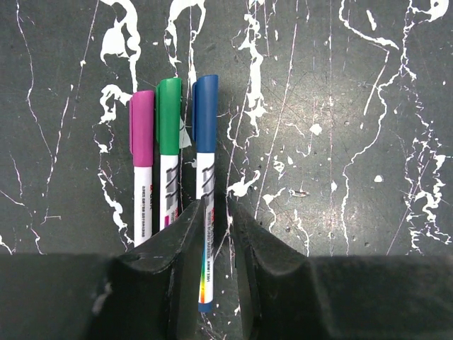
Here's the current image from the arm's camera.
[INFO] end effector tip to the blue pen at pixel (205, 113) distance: 50 mm
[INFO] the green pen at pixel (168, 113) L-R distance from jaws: left by 27 mm
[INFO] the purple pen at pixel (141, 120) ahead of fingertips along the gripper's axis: 37 mm
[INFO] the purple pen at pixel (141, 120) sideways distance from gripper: left by 42 mm
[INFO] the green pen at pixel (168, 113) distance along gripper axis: 39 mm
